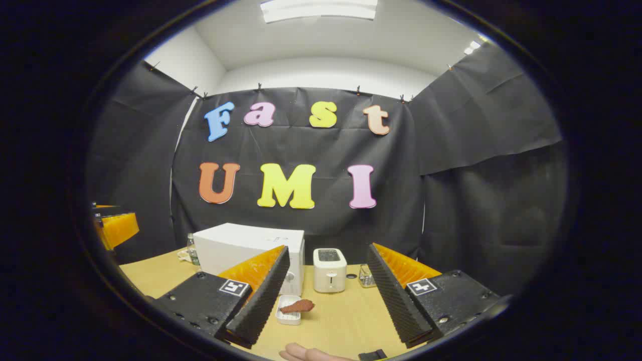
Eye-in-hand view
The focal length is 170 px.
Question: How much more remote from the camera is the spot at pixel <350, 151> than the small toaster at <329, 270>?
Answer: ~21.2 inches.

Question: What's the z-distance of the white microwave at <246, 248> from the camera?
Answer: ~18.3 inches.

Question: Say which is nearer to the lens: the spot at pixel <399, 155> or the spot at pixel <430, 255>.
Answer: The spot at pixel <430, 255>.

Question: Can you tell how far the spot at pixel <411, 243> is from the camera?
Answer: ~36.9 inches.

Question: Taking the spot at pixel <242, 267> as the reference, how far behind it is the spot at pixel <398, 118> in depth?
Answer: ~39.1 inches.

Question: need distance the white microwave at <246, 248> to the spot at pixel <242, 267>
Answer: ~18.1 inches.

